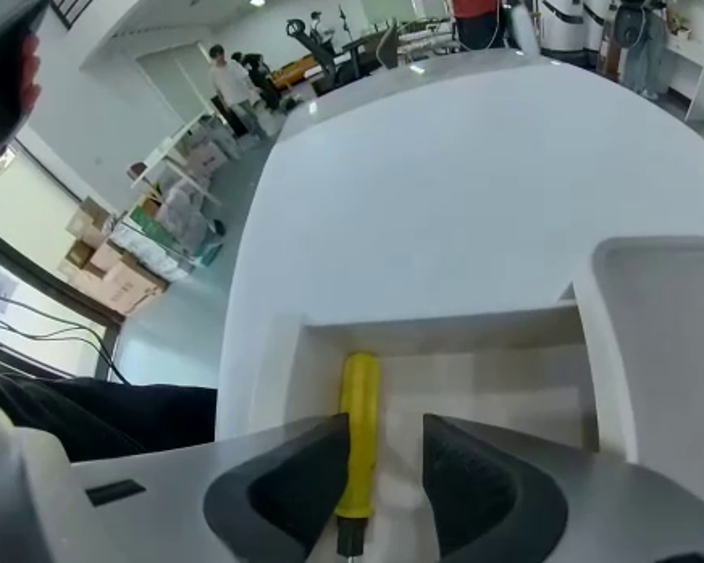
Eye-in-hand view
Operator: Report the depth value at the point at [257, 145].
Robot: around 2.74 m
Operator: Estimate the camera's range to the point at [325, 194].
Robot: around 0.28 m
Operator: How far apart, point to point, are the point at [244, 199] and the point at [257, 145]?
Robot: around 1.28 m
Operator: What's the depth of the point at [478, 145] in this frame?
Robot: around 0.23 m
